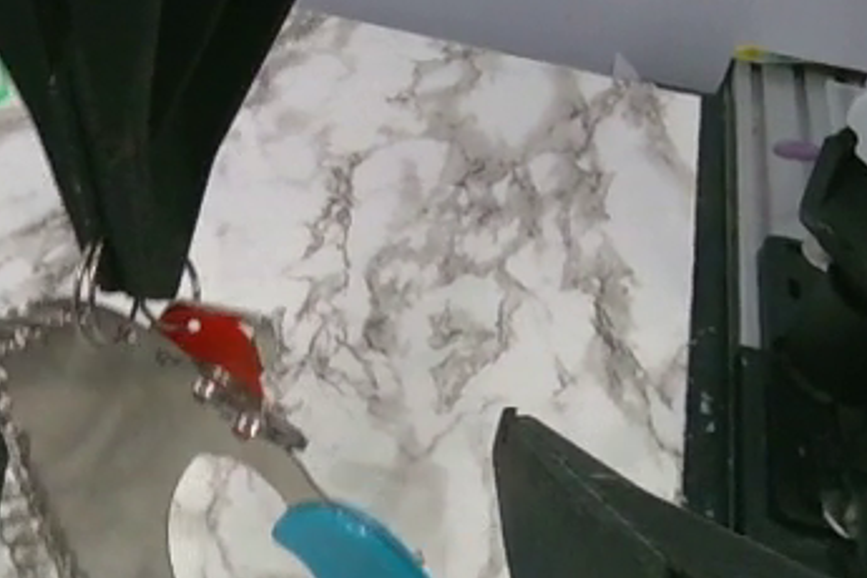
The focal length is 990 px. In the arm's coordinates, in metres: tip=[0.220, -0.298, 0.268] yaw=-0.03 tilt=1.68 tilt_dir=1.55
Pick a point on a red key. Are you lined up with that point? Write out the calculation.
Red key: at (207, 335)
Spot straight below the gripper: below the picture
Offset right in the picture ≈ -0.009 m
Offset up in the picture ≈ 0.041 m
Picture right, in the arm's axes = (cos(yaw), sin(yaw)) = (cos(-0.03), sin(-0.03)) = (1.000, -0.030)
Picture up, in the arm's axes = (-sin(yaw), cos(yaw)) = (0.030, 1.000)
Move = offset right · picture right + offset up · picture up = -0.009 · (1.000, -0.030) + 0.041 · (0.030, 1.000) = (-0.008, 0.041) m
New position = tip + move = (0.220, -0.298) + (-0.008, 0.041) = (0.212, -0.257) m
Distance to move = √((-0.008)² + 0.041²) = 0.042 m
Lined up (within 0.02 m)? 0.042 ≥ 0.02, so no
